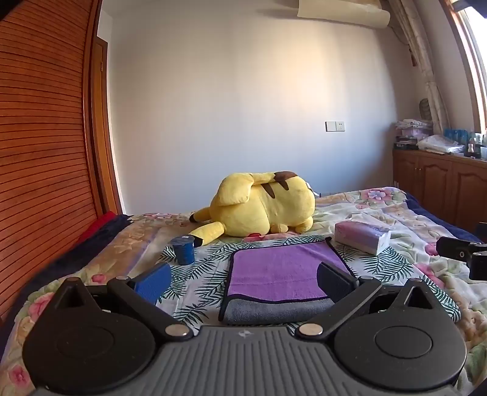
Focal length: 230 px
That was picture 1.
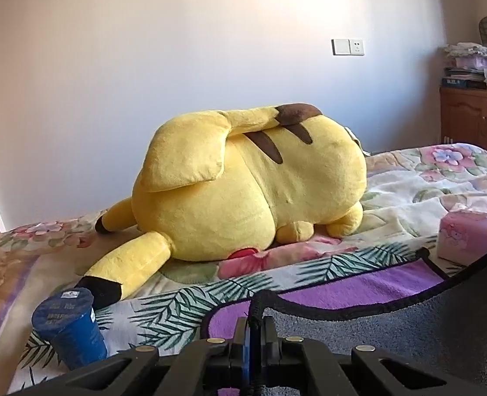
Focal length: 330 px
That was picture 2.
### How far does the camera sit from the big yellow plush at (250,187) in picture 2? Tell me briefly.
About 47.4 cm from the camera.

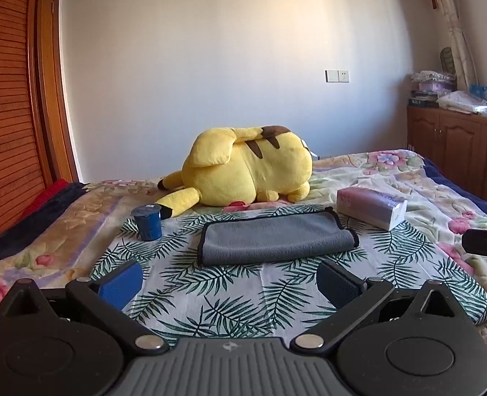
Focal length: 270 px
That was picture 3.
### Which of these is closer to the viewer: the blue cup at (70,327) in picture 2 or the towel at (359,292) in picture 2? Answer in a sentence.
It's the blue cup.

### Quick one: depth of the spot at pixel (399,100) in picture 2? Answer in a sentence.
That's 154.7 cm.

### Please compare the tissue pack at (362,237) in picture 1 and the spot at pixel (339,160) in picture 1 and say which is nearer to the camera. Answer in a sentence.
I'd say the tissue pack at (362,237) in picture 1.

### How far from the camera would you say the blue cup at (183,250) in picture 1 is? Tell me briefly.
Depth: 58.2 cm.

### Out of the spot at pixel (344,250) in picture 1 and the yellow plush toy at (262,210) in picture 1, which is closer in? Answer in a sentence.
The spot at pixel (344,250) in picture 1 is closer to the camera.

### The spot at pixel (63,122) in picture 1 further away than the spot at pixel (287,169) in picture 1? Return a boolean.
False

